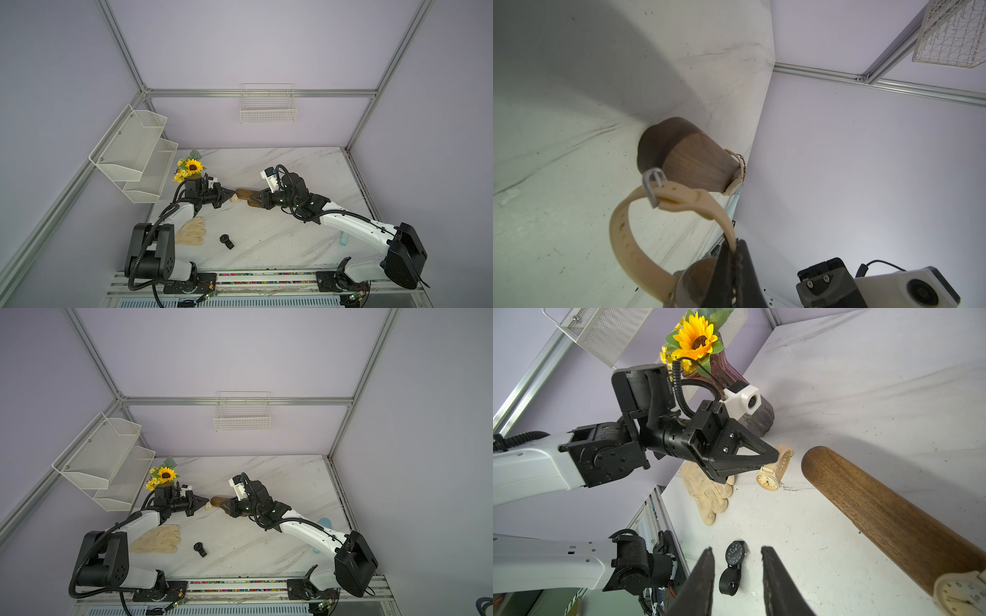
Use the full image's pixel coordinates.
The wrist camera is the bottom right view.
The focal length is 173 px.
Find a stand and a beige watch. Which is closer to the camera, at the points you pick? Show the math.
Stand: pixel (880, 510), depth ≈ 17.3 cm
Beige watch: pixel (768, 478), depth ≈ 20.7 cm
Depths: 17.3 < 20.7
Closer: stand
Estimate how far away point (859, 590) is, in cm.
21.8
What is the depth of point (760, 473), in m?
0.210
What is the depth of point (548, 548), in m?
0.268
